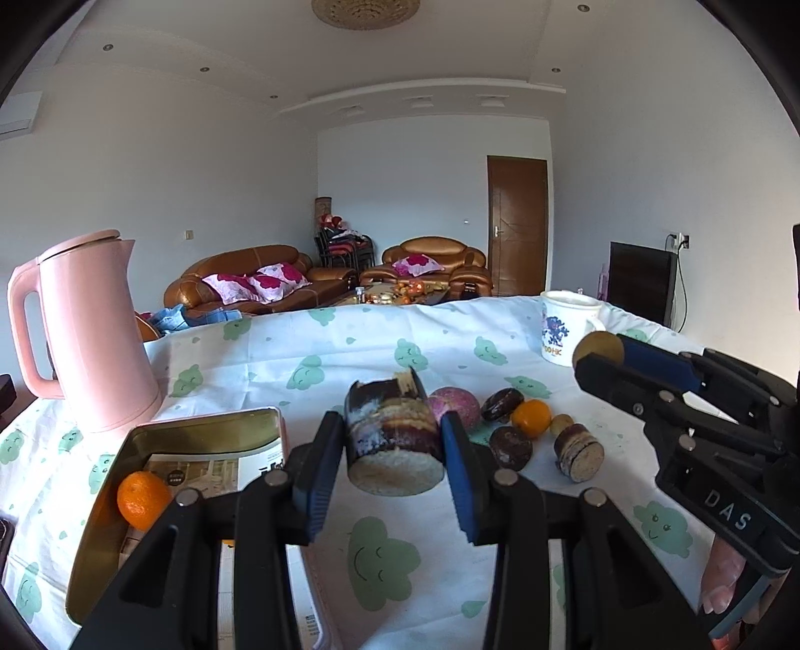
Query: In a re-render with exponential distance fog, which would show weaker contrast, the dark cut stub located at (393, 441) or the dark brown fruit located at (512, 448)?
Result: The dark brown fruit
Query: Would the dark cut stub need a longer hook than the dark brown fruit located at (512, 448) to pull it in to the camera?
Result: No
